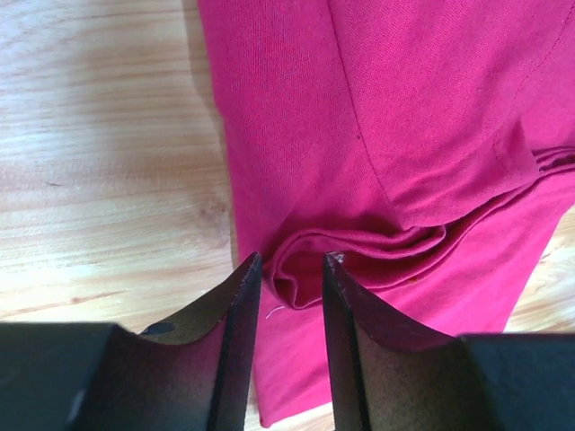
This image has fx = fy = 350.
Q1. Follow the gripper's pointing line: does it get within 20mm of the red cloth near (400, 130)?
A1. no

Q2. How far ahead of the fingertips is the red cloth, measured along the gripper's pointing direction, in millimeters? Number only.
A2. 47

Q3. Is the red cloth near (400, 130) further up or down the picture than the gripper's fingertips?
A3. up

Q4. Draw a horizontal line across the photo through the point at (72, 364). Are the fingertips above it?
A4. yes

